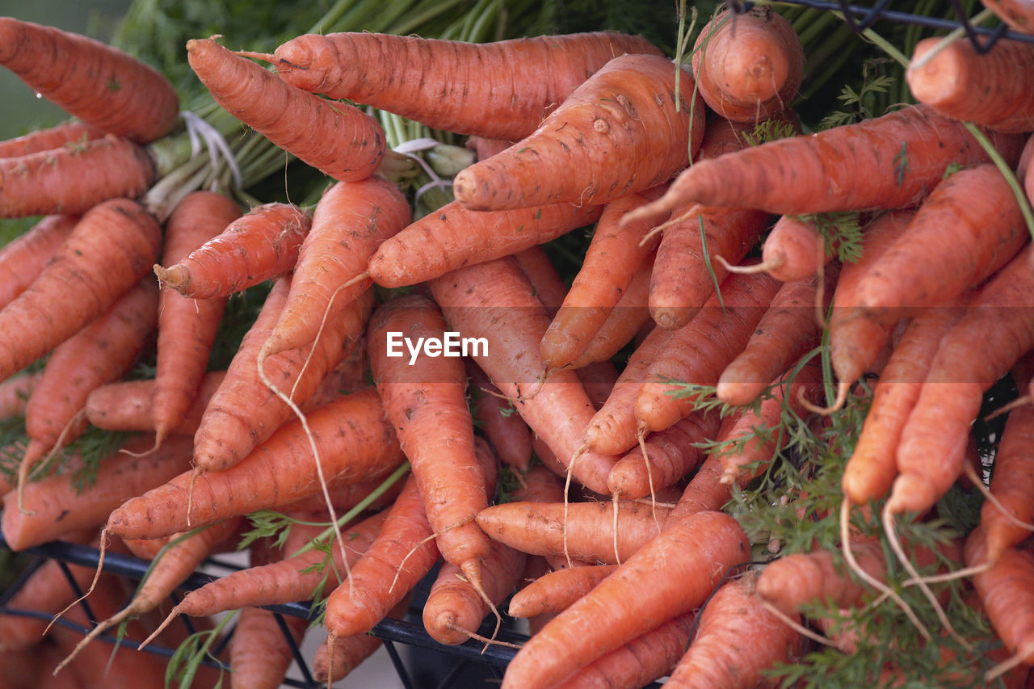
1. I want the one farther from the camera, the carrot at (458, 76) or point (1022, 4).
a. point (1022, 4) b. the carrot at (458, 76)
b
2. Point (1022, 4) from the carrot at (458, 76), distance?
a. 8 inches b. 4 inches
a
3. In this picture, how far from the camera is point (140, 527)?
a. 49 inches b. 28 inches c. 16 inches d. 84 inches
c
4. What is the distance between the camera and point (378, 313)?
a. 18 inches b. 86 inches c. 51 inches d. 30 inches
a
